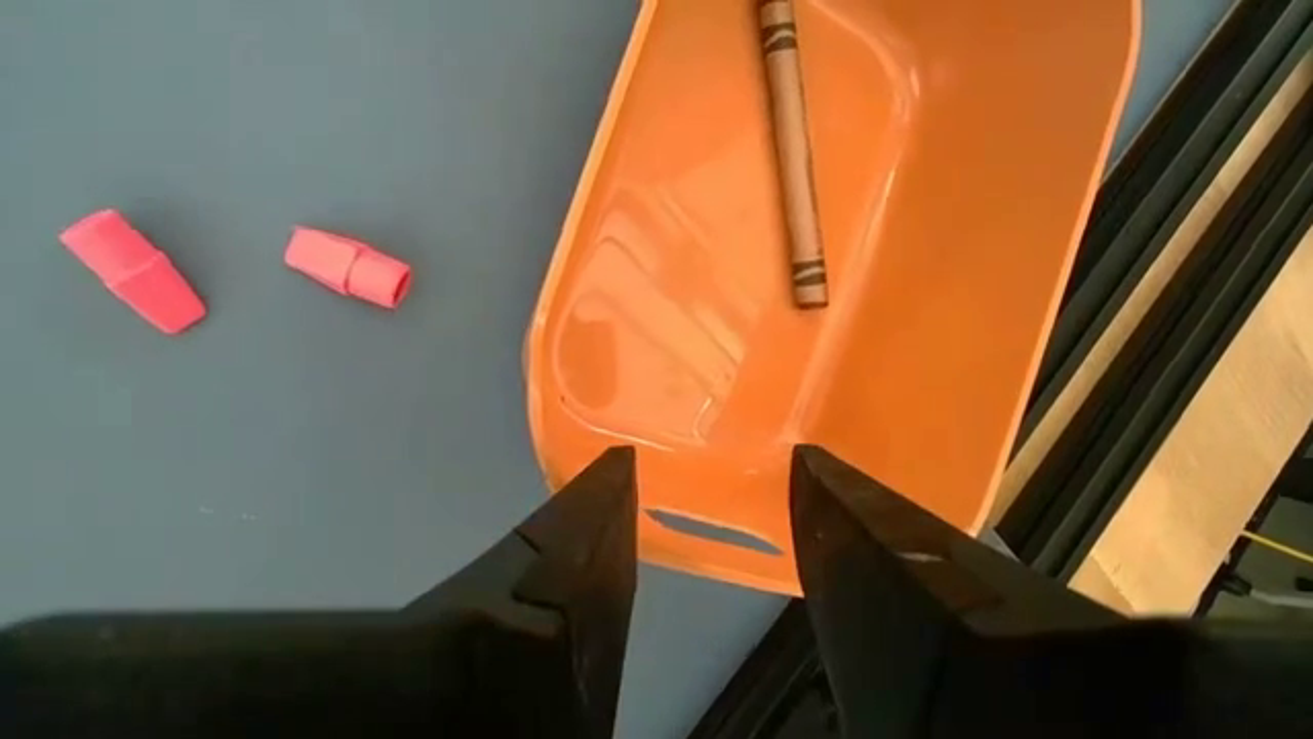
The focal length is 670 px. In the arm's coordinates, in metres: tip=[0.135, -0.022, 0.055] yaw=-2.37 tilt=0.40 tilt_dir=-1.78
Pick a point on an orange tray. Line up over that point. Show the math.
Orange tray: pixel (965, 89)
Going straight down, the gripper lands at: (613, 402)
Error right in the picture: about 0.094 m
Error up in the picture: about 0.081 m
Picture right, in the arm's axes = (cos(yaw), sin(yaw)) = (cos(-2.37), sin(-2.37)) = (-0.717, -0.697)
Picture up, in the arm's axes = (-sin(yaw), cos(yaw)) = (0.697, -0.717)
Move = error right * picture right + error up * picture up = 0.094 * (-0.717, -0.697) + 0.081 * (0.697, -0.717) = (-0.011, -0.124) m
Goal = tip + move = (0.135, -0.022) + (-0.011, -0.124) = (0.124, -0.146) m
Length of the move = sqrt((-0.011)^2 + (-0.124)^2) = 0.124 m
Lined up before the move (within 0.02 m)? 0.124 >= 0.02, so no
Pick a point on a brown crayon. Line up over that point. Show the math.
Brown crayon: pixel (794, 181)
Going straight down, the gripper lands at: (613, 402)
Error right in the picture: about 0.049 m
Error up in the picture: about 0.057 m
Picture right, in the arm's axes = (cos(yaw), sin(yaw)) = (cos(-2.37), sin(-2.37)) = (-0.717, -0.697)
Picture up, in the arm's axes = (-sin(yaw), cos(yaw)) = (0.697, -0.717)
Move = error right * picture right + error up * picture up = 0.049 * (-0.717, -0.697) + 0.057 * (0.697, -0.717) = (0.005, -0.075) m
Goal = tip + move = (0.135, -0.022) + (0.005, -0.075) = (0.140, -0.097) m
Length of the move = sqrt(0.005^2 + (-0.075)^2) = 0.075 m
Lined up before the move (within 0.02 m)? 0.075 >= 0.02, so no
